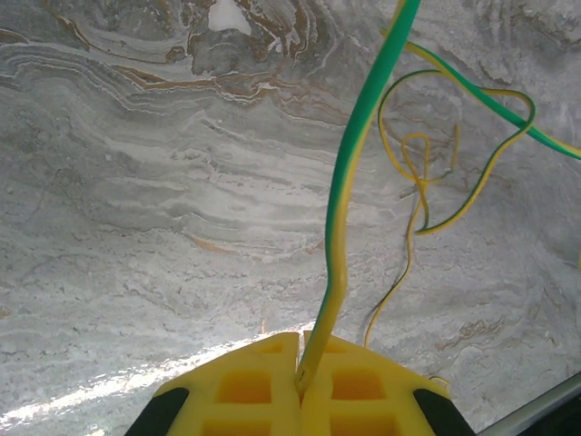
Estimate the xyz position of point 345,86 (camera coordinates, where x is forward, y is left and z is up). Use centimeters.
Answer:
(20.7, -2.9, 7.7)

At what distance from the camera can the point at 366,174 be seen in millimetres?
216

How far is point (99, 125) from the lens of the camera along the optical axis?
15.1 centimetres

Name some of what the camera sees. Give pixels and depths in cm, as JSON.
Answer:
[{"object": "grey marble table", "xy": [136, 227], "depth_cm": 16.0}]

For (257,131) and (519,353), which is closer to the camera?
(257,131)

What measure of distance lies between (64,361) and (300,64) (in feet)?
0.593

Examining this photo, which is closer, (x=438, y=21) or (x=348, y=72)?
(x=348, y=72)

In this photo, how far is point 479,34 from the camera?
0.845 ft

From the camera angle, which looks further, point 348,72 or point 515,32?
point 515,32

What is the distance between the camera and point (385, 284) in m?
0.226

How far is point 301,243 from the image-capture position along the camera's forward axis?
0.650 ft

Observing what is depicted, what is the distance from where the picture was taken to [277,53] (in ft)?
0.612

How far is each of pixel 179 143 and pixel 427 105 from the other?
6.44 inches

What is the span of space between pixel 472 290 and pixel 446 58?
0.168 metres

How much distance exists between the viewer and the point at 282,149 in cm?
19.0

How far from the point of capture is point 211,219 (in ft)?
0.573

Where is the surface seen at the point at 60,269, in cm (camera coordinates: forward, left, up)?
(14.7, 9.8, -2.1)

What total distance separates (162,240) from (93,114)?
0.201 ft
